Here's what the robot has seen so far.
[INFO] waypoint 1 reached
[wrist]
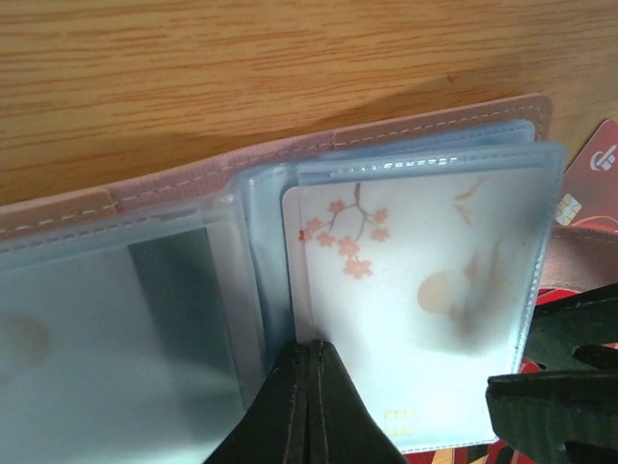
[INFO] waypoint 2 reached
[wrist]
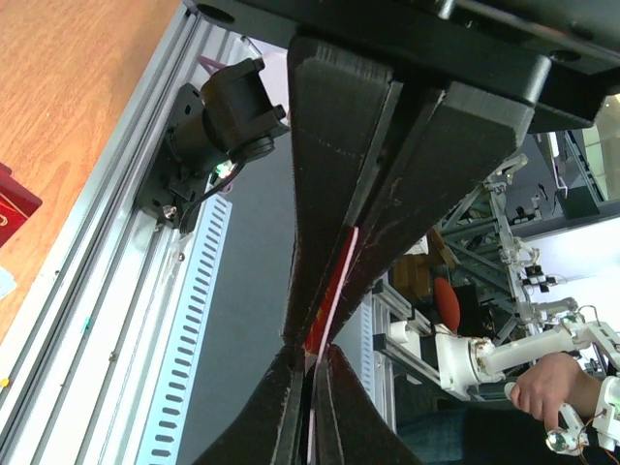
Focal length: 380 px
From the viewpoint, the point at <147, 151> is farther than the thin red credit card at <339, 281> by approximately 322 millimetres.
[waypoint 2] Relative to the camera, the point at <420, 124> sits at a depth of 74 millimetres.
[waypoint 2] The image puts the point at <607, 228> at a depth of 2788 millimetres.
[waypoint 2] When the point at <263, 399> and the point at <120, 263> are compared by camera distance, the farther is the point at <120, 263>.
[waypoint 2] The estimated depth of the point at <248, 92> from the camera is 352 millimetres.
